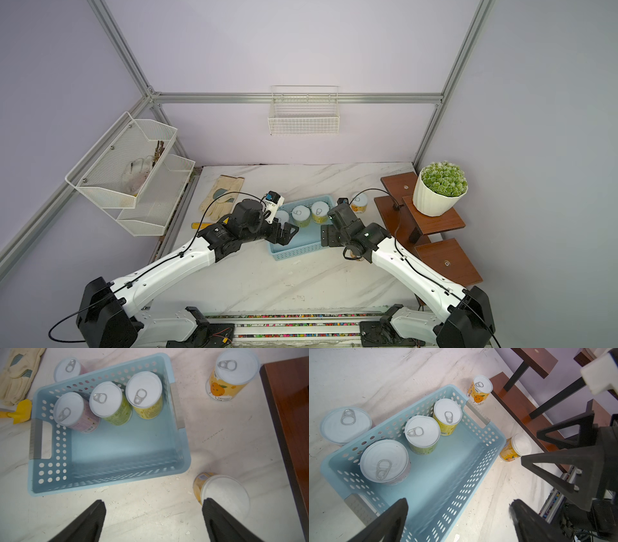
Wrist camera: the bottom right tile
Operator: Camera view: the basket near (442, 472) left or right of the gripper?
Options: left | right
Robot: left
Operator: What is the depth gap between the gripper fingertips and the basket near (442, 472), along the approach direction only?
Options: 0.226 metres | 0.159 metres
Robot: 0.159 metres
